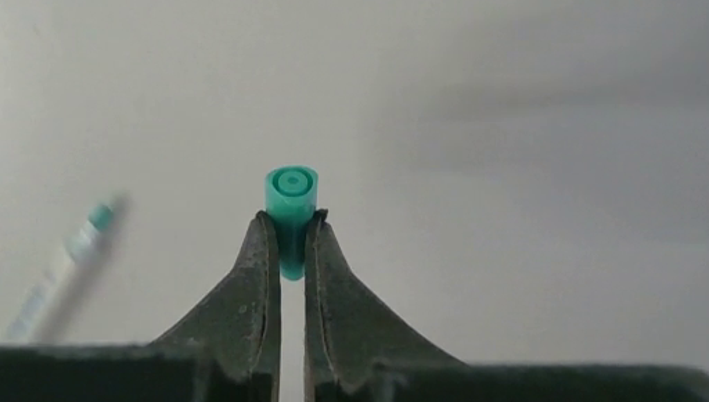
Find the distance between the lone teal-tipped pen at (63, 271) and the camera.
=> 8 in.
How far back from the lens is the teal pen cap at (294, 193)?
=> 5 in, roughly.
What's the distance from my viewpoint to the point at (355, 155)?
=> About 8 in from the camera.
Which is further off, the point at (211, 304) or the point at (639, 28)?
=> That would be the point at (639, 28).
If you measured from the camera, would the point at (249, 17) or the point at (553, 121) be closer?
=> The point at (249, 17) sits closer.
